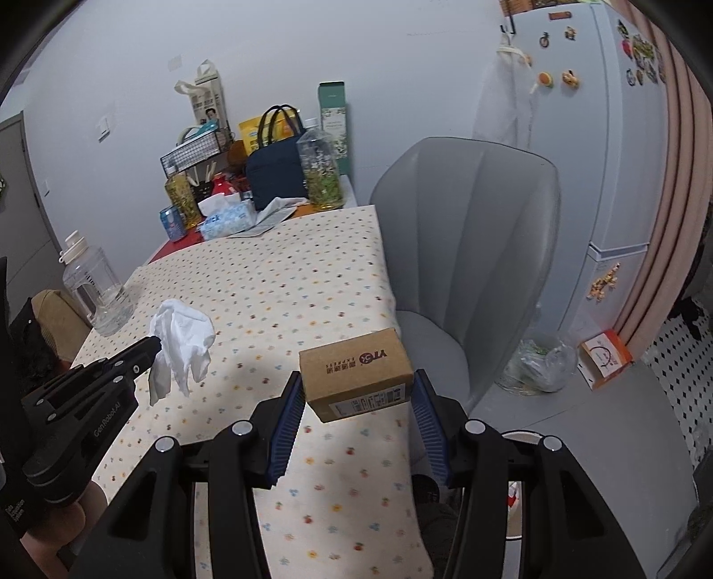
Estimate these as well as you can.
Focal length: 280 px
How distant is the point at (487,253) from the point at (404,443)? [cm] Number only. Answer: 41.5
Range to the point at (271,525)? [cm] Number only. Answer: 16.5
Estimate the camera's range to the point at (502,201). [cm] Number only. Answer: 43.8
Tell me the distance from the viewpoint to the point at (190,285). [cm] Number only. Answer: 47.8
